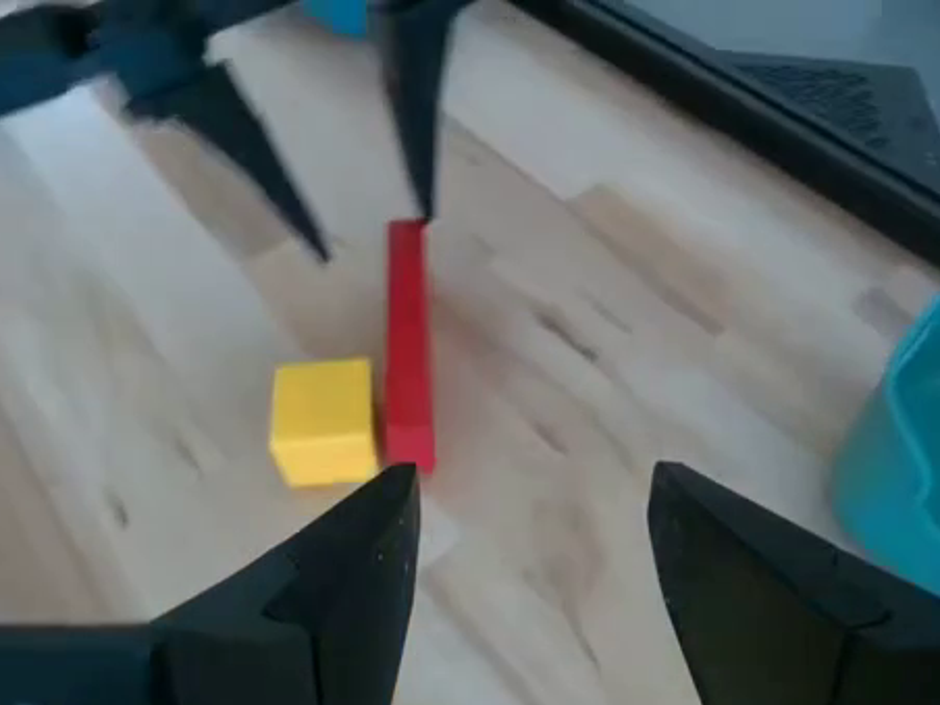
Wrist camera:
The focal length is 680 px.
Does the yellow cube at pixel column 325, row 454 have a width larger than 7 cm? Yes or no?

No.

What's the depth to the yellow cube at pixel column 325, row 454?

20.6 cm.

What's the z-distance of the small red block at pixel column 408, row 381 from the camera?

21.3 cm.

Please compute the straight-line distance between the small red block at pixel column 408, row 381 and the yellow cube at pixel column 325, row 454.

3.4 cm.

